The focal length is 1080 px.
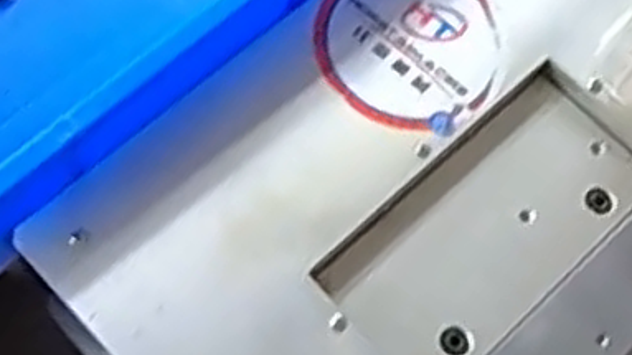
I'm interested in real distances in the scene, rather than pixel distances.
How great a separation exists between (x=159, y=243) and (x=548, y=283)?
0.185 meters

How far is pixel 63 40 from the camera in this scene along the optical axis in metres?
0.575

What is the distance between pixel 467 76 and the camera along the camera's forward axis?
0.543 metres

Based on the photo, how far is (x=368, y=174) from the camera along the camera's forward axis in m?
0.514

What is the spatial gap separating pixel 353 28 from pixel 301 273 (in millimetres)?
132

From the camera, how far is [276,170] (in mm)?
513

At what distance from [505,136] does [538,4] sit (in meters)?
0.073

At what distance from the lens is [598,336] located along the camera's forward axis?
51.1 centimetres

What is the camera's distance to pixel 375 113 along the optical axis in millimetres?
530

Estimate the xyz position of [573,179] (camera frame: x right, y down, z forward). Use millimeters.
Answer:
(127, 0, 542)

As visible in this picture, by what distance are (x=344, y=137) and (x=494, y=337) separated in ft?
0.380

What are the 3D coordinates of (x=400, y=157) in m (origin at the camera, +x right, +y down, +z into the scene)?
(0.040, -0.010, 0.520)

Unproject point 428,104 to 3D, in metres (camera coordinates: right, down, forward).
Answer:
(0.055, -0.036, 0.534)

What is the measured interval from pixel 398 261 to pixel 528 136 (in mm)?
96

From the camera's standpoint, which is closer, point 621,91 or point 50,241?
point 50,241

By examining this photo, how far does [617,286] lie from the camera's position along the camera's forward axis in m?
0.522

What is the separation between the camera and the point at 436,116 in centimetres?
53.2

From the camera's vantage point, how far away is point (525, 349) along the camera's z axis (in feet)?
1.666
